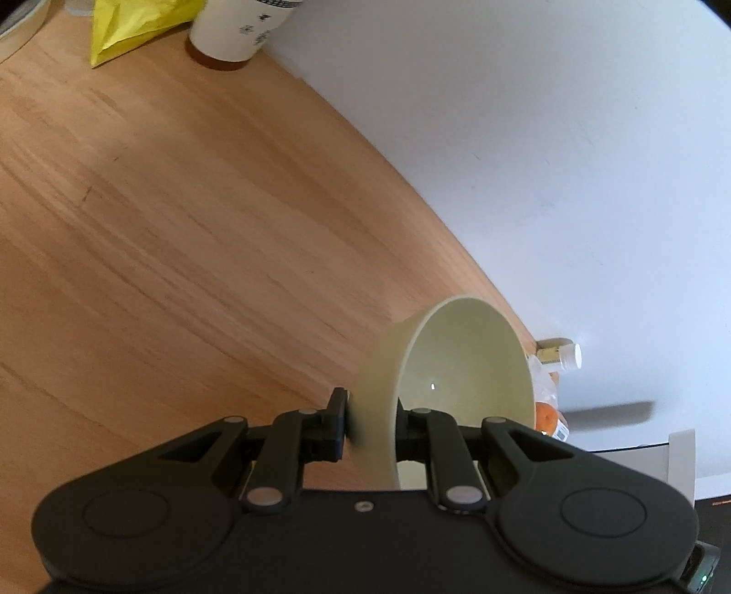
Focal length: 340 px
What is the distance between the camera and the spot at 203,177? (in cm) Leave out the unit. 19.1
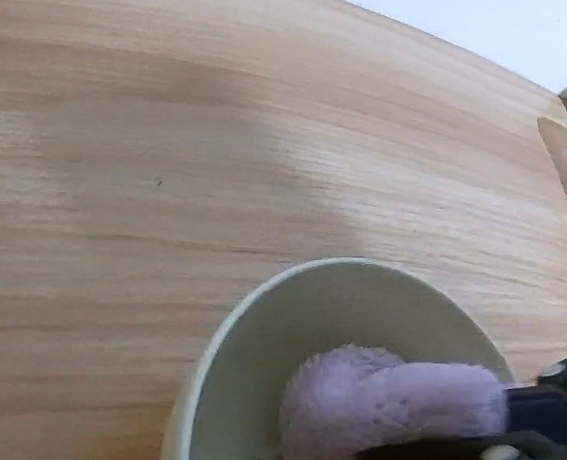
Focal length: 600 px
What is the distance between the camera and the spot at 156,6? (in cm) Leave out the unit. 27.5
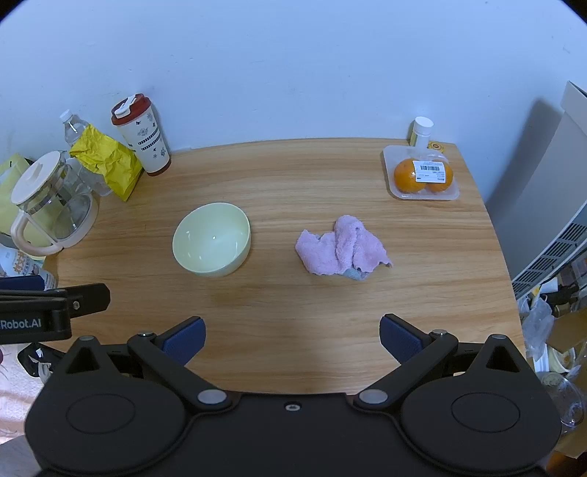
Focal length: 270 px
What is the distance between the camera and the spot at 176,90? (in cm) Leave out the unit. 43.5
